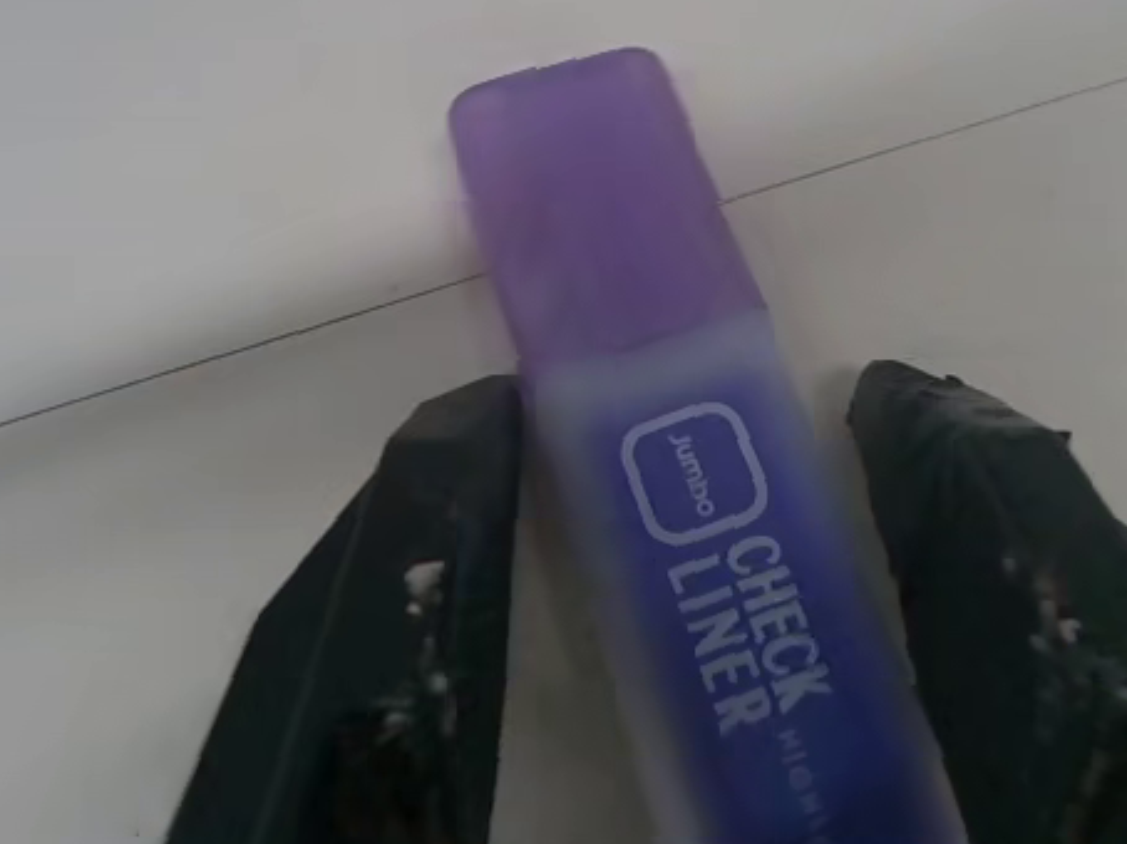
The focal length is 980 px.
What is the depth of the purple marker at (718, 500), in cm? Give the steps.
Physical size ≈ 2.4 cm
Edges: (579, 543), (821, 469)
Size in the image = sqrt((821 - 579)^2 + (543 - 469)^2) = 253 px
Distance = focal length * physical size / size in the image = 980 * 2.4 / 253 = 9.3 cm
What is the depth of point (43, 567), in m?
0.104
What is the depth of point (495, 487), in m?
0.088
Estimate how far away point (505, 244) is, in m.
0.104
